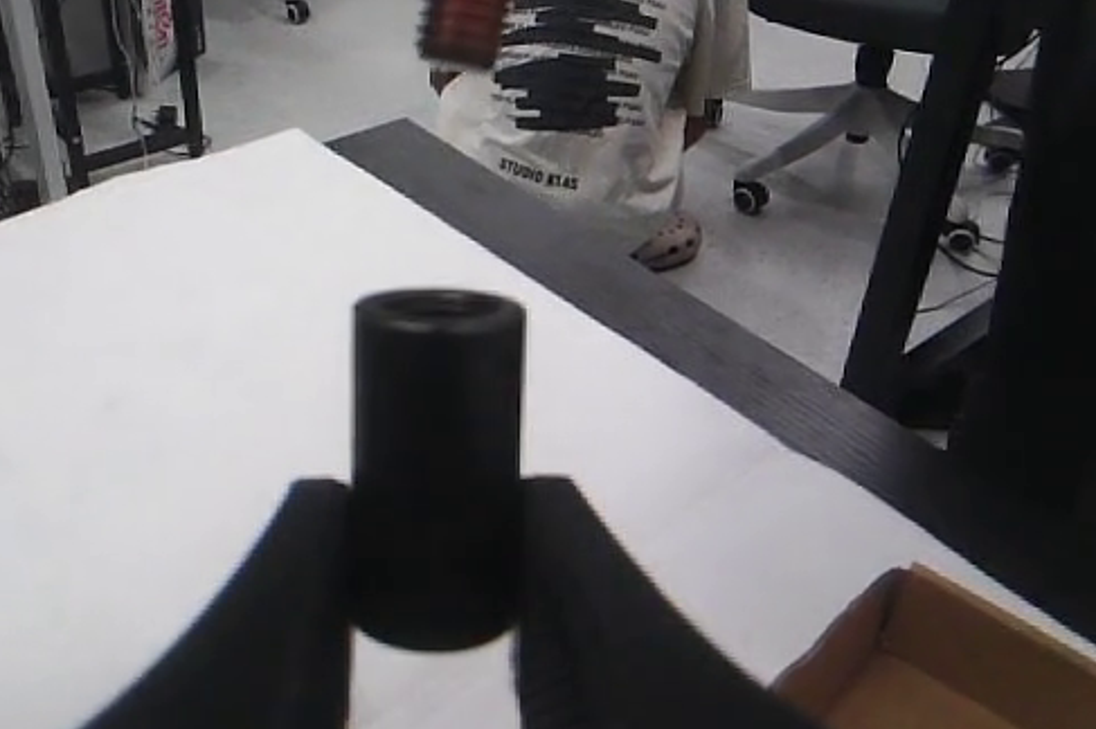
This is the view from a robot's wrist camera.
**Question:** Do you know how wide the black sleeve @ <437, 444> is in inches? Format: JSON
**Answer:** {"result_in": 0.7}

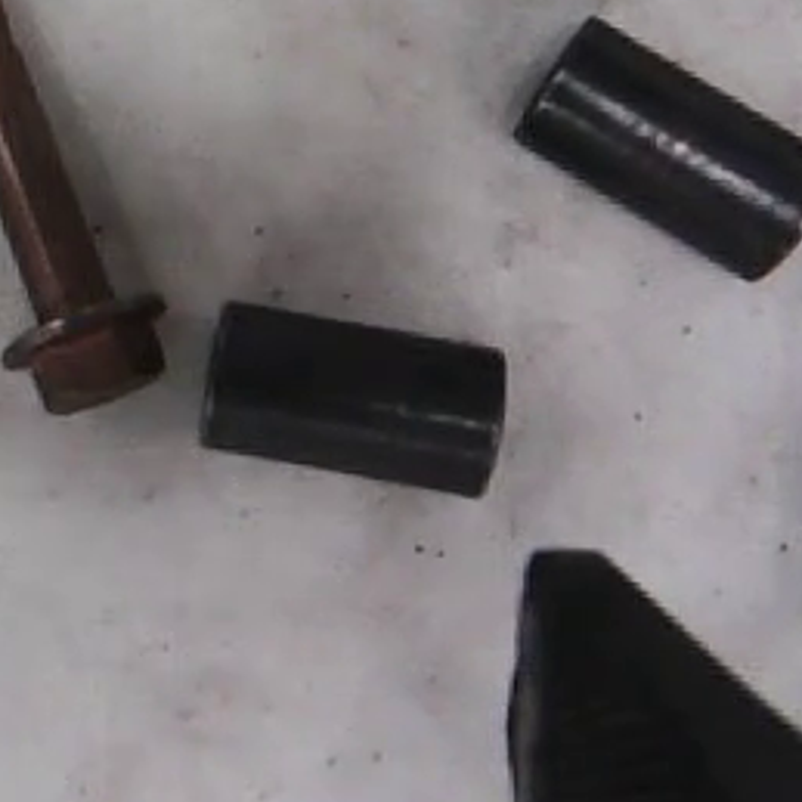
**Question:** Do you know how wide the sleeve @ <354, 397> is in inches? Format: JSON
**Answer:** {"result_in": 0.7}

